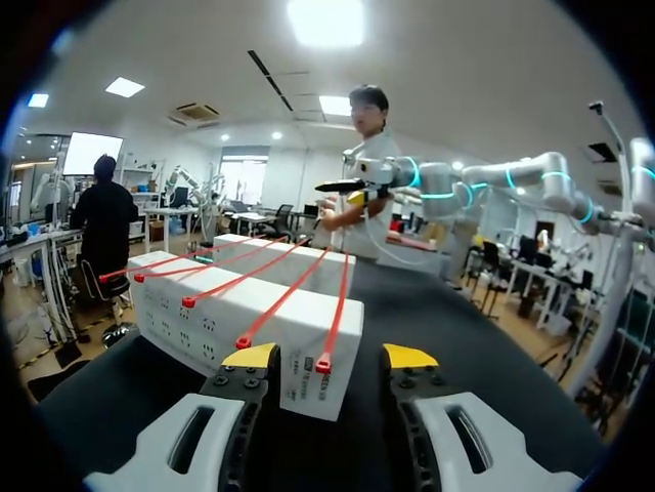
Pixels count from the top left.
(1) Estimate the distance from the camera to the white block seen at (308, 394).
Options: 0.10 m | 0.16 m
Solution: 0.16 m
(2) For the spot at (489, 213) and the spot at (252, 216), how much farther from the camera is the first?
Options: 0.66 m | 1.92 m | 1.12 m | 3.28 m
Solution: 1.92 m
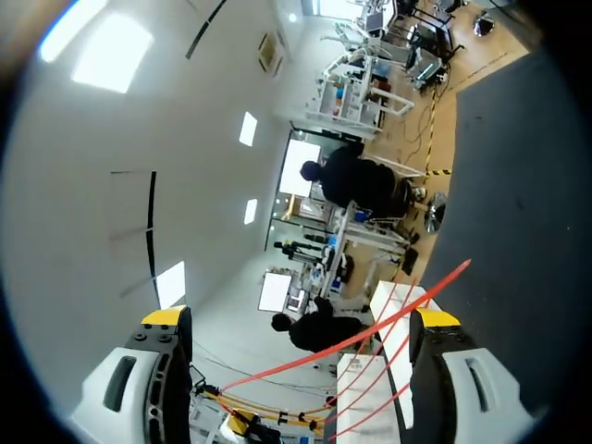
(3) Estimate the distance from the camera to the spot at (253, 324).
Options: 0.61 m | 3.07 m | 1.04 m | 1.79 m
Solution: 3.07 m
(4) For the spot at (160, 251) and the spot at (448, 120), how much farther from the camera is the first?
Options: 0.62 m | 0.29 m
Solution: 0.62 m
